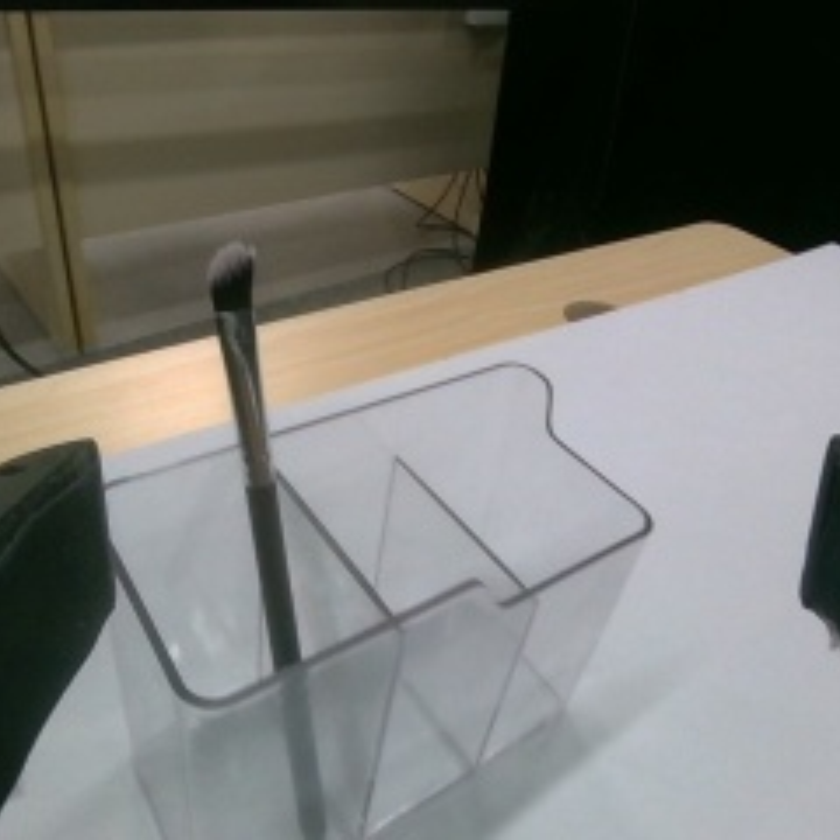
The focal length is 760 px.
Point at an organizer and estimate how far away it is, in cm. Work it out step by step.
Position in the image: (463, 537)
Endpoints: (323, 418), (436, 793)
Apparent size = √((436 − 323)² + (793 − 418)²) = 392 px
Actual size ≈ 10.9 cm
Distance from the camera = focal length × actual size / apparent size = 760 × 10.9 / 392 = 21.1 cm
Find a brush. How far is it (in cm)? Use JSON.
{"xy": [232, 271], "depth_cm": 16.4}
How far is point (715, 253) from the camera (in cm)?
61.6
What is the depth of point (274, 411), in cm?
35.7
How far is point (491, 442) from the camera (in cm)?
22.7
